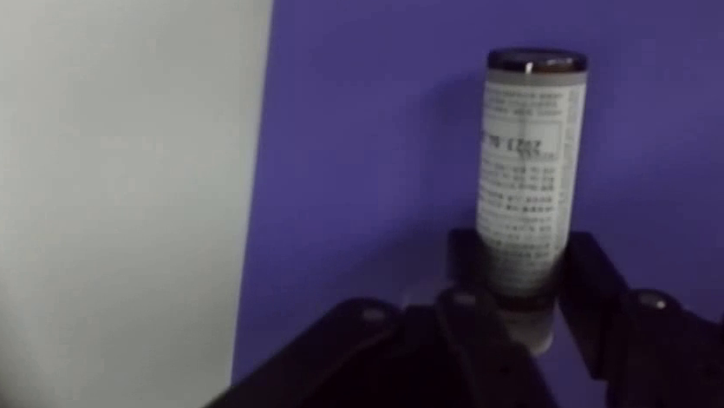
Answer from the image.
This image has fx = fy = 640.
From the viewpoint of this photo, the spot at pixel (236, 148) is 0.195m away.
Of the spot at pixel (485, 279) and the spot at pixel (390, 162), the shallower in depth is the spot at pixel (485, 279).
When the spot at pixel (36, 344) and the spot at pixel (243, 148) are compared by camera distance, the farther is the spot at pixel (36, 344).
